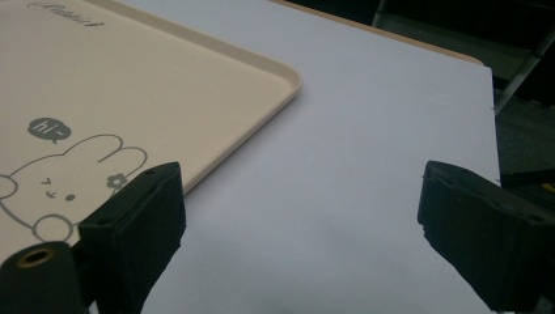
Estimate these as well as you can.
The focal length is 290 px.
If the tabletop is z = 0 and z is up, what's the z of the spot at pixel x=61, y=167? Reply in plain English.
It's 0.000 m up.
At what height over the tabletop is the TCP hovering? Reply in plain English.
The tips are 0.061 m up.
